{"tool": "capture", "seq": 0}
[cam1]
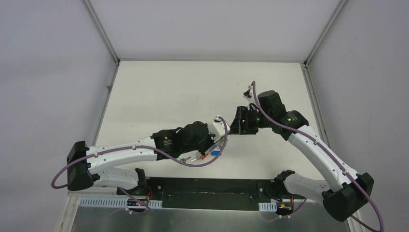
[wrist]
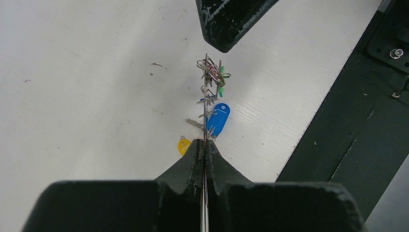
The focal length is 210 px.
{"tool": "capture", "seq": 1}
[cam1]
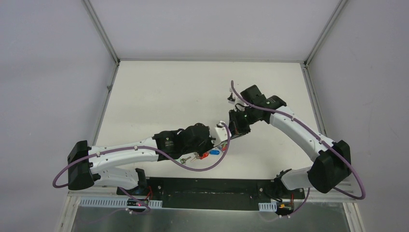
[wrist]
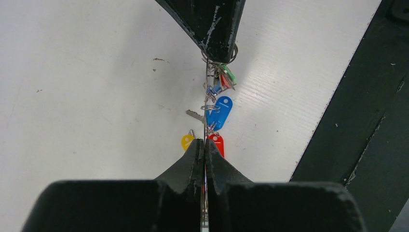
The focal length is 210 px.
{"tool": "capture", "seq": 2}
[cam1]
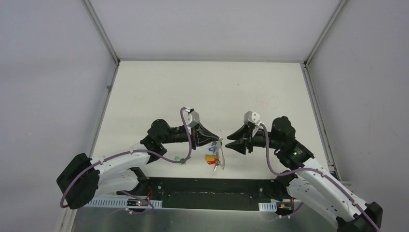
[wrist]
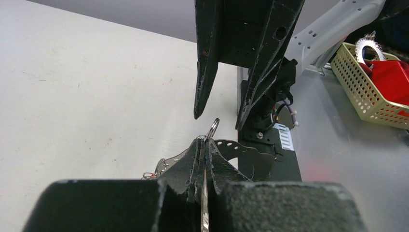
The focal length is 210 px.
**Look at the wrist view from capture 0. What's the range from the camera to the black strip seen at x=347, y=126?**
about 284 millimeters

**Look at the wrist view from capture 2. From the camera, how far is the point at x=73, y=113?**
about 386 millimeters

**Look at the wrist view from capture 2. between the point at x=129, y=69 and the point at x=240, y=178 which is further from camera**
the point at x=129, y=69

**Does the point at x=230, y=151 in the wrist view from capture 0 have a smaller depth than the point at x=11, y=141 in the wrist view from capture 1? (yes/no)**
yes

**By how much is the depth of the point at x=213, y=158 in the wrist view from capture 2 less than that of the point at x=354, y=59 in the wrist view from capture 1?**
148 millimeters

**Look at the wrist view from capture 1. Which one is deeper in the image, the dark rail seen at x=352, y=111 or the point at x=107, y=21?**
the point at x=107, y=21

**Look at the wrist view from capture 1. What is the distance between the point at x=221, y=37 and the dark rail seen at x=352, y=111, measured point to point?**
about 226 millimeters

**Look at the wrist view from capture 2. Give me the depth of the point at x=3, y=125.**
about 345 millimeters

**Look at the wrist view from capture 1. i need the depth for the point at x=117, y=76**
about 325 millimeters

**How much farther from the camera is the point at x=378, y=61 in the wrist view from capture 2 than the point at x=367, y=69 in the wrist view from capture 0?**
310 millimeters

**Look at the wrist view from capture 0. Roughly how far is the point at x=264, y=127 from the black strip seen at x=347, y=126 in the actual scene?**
about 111 millimeters

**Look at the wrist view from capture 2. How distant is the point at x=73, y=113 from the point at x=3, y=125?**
about 102 millimeters

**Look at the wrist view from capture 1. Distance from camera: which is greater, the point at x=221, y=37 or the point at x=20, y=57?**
the point at x=20, y=57

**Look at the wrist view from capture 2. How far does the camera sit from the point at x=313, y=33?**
about 390 millimeters

